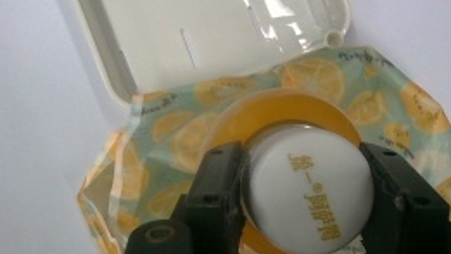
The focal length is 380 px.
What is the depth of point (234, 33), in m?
0.332
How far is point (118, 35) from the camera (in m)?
0.315
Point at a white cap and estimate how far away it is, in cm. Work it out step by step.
Position in the image: (310, 189)
Edge pixels: (246, 191), (372, 191)
Apparent size = 372 - 246 = 126 px
Physical size ≈ 3.1 cm
Distance = focal length * physical size / apparent size = 380 * 3.1 / 126 = 9.3 cm
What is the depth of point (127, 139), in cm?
25.6
